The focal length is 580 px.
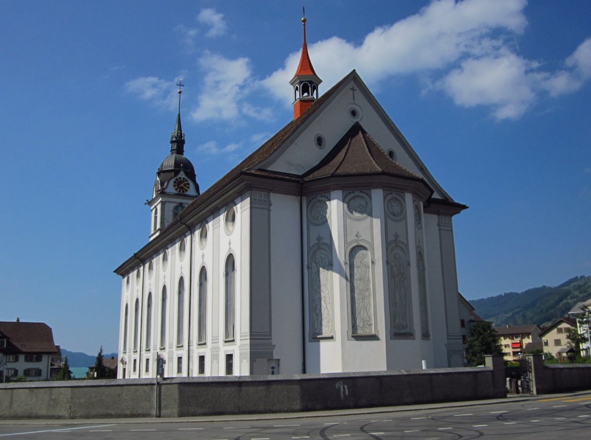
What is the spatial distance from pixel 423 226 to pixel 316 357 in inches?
340

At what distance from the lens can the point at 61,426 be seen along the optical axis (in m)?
15.9

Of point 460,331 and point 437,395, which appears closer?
point 437,395

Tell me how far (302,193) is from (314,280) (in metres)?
4.13

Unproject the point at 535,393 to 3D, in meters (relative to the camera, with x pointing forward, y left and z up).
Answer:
(23.04, -9.51, -6.86)

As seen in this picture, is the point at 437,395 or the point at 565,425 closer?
the point at 565,425

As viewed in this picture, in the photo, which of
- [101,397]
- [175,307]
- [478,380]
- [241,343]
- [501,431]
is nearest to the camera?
[501,431]

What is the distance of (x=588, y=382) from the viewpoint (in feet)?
83.1

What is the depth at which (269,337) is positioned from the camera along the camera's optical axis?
24.5 meters

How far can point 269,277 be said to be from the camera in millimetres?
25138

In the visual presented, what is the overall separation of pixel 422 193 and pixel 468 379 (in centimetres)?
1023

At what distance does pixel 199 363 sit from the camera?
100ft

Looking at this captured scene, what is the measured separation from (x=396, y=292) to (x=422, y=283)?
2149mm

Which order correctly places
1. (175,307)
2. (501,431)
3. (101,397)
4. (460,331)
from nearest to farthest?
(501,431), (101,397), (460,331), (175,307)

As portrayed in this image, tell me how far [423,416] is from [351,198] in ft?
39.2

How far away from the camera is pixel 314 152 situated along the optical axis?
28081 millimetres

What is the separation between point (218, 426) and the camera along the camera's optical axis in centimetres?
1462

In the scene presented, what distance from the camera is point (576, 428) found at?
11.7 metres

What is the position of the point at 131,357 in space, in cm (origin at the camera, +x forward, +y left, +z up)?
(4801, 1352, -1134)

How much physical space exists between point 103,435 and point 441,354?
63.4 ft

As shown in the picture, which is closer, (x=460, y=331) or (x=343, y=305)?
(x=343, y=305)

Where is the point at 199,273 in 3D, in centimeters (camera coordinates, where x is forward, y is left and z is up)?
(3185, 529, -295)

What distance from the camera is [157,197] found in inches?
2160
